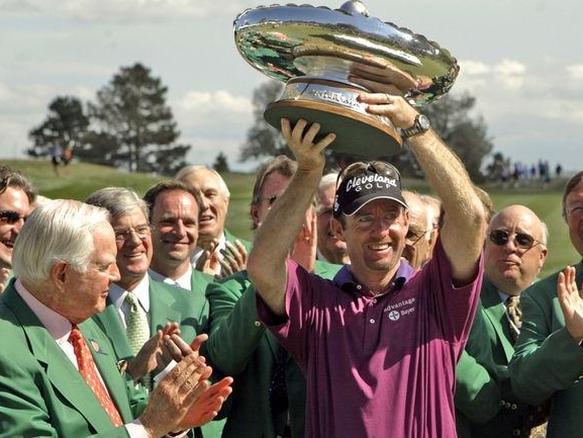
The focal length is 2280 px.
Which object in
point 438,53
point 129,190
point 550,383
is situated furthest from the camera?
point 129,190

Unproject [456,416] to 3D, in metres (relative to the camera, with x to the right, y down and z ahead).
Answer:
(0.90, 1.08, 12.46)

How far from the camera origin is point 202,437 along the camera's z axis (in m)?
13.1

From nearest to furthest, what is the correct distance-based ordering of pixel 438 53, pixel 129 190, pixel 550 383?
pixel 438 53, pixel 550 383, pixel 129 190

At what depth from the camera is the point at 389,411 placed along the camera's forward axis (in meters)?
10.3

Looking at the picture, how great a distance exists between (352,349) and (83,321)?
50.6 inches

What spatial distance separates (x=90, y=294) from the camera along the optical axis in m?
9.73

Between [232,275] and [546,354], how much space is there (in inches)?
100

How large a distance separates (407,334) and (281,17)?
1.88 m

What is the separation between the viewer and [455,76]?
1025 cm

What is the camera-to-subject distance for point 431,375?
412 inches

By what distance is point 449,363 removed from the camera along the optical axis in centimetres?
1069

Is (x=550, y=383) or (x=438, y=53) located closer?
(x=438, y=53)

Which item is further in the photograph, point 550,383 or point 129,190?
point 129,190

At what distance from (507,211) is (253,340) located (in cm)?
304

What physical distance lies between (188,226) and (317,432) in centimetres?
457

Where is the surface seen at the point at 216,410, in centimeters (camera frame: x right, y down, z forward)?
(-32, 83, 992)

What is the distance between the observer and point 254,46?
1001 centimetres

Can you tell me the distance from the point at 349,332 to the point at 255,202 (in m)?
5.21

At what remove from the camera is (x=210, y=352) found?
12525 mm

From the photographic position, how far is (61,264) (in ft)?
31.5

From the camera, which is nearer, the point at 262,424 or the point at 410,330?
the point at 410,330

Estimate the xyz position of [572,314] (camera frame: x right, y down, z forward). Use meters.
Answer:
(1.43, 0.48, 11.63)
